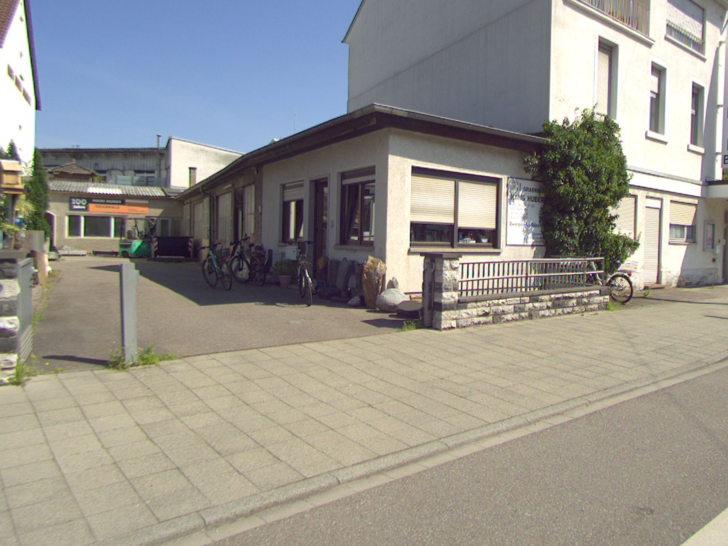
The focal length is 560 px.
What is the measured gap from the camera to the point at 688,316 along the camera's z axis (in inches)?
422

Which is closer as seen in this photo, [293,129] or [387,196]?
[387,196]

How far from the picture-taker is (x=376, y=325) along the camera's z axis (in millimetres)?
8234

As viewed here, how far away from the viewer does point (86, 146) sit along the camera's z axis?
135 feet

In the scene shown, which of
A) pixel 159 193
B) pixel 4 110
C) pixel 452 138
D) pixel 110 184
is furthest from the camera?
pixel 110 184

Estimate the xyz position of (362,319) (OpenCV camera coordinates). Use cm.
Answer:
(-2, 71, 897)

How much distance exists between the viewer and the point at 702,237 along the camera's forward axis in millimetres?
18410

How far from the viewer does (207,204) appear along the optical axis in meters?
23.0

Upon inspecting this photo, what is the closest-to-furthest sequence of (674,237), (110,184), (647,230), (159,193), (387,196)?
1. (387,196)
2. (647,230)
3. (674,237)
4. (159,193)
5. (110,184)

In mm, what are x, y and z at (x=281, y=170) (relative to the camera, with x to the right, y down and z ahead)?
(-1950, -2355, 13396)

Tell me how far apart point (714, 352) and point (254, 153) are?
1085 cm

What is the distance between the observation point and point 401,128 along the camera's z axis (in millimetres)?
10273

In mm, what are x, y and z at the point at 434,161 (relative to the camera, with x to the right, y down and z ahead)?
(1390, -2112, 10838)

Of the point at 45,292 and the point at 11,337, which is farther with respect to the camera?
the point at 45,292

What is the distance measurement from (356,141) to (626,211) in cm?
937

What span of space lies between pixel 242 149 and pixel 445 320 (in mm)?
8183

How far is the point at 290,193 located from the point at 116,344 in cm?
685

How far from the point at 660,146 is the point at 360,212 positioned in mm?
11452

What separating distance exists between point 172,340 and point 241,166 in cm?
1006

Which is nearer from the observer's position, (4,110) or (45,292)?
(45,292)

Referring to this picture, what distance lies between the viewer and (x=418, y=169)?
422 inches

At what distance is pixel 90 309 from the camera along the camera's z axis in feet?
31.0

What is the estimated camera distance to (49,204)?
31.7 meters
